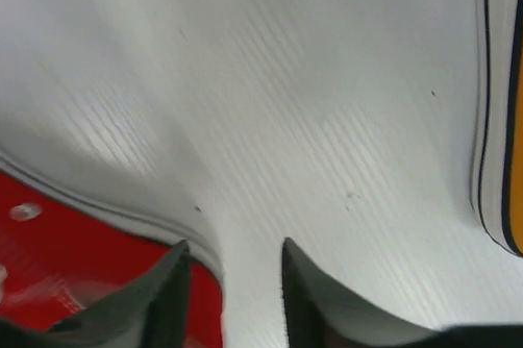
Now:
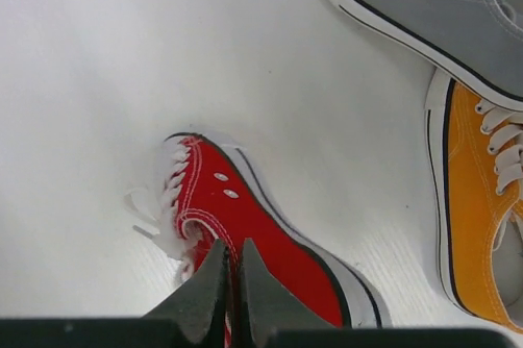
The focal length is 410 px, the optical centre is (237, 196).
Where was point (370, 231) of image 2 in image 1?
[371, 142]
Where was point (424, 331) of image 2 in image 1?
on the gripper
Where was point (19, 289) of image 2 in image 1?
out of view
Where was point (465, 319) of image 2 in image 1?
[498, 254]
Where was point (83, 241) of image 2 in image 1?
out of view
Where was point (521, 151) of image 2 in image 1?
out of view
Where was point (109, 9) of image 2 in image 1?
out of view
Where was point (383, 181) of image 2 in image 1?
[397, 52]
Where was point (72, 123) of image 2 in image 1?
out of view
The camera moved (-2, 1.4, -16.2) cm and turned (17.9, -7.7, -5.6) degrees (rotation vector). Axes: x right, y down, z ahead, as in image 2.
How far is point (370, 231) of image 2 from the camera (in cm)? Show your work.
In image 1: (371, 142)
Lens distortion: small
Corrected for the turn = (371, 142) rotated by (-17.9, 7.7, 5.6) degrees = (436, 289)
Shift in x = 436 - 370 = 66 px
Pixels from centre = 436 - 237 = 199 px
Depth = (focal length * move right - pixels from centre * move ahead) / shift = (410 * (-2) - 199 * (-16.2)) / 66 = (-820 - (-3223.8)) / 66 = 2403.8 / 66 = 36.4 cm
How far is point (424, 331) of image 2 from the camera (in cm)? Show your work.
In image 1: it moves with the camera, so can't triangulate
Depth: about 3.4 cm
